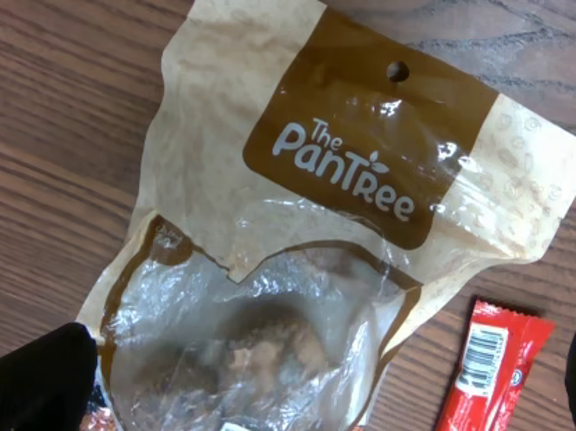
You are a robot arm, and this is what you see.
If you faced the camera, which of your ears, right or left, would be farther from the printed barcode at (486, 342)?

Right

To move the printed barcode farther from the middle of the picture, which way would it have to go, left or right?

Right

